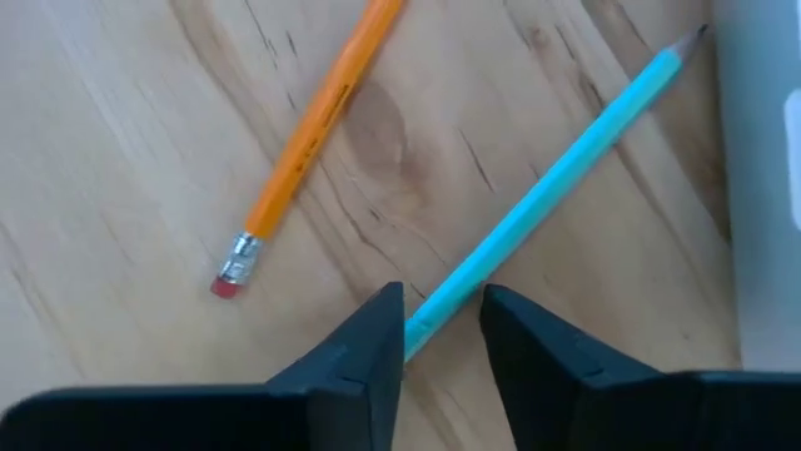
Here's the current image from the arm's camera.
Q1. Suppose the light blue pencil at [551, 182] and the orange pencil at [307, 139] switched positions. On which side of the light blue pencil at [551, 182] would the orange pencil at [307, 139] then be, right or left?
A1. right

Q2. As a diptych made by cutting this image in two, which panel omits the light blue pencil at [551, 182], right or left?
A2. left

